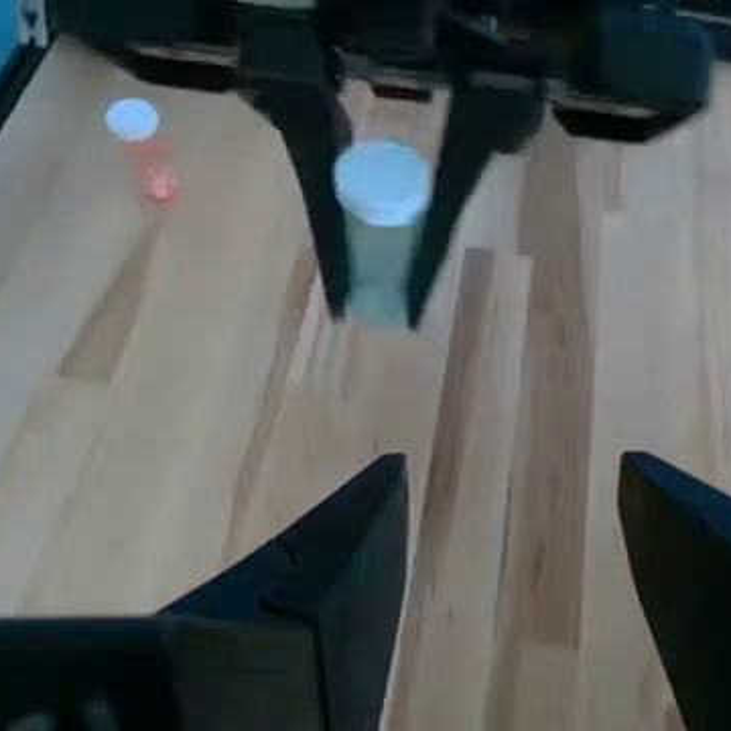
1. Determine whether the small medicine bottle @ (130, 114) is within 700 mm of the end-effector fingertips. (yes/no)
yes
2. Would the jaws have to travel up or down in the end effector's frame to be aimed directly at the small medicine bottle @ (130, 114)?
up
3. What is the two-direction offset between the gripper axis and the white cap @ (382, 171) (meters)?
left by 0.033 m, up by 0.042 m
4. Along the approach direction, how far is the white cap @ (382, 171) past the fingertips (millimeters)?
about 90 mm
